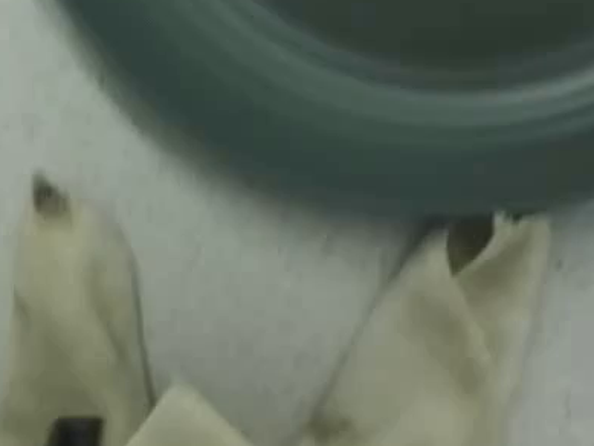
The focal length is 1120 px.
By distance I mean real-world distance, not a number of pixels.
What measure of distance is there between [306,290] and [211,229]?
3.7 centimetres

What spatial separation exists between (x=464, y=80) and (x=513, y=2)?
0.083 ft

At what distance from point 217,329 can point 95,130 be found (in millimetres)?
78

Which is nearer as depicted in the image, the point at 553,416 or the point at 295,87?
the point at 295,87

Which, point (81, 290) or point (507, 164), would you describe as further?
point (81, 290)

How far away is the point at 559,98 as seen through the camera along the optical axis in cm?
34.1

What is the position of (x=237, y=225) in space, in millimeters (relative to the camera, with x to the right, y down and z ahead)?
(-20, 1, 366)

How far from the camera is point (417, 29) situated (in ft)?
1.116

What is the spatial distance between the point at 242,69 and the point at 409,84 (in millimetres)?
50

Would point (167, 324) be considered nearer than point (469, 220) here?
No

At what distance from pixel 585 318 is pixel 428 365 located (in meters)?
0.055

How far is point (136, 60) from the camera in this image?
12.78 inches

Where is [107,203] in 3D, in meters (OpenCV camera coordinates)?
(-0.062, -0.006, 0.365)

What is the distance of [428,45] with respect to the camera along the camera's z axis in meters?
0.341

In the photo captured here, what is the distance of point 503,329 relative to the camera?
35.5cm

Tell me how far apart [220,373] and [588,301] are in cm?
12.3

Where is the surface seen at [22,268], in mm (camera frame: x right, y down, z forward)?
(-93, 15, 370)

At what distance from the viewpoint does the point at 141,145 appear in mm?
358

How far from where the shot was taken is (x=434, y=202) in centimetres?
33.6

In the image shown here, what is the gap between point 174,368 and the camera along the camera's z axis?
1.258 feet

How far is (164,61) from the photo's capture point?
1.084 feet
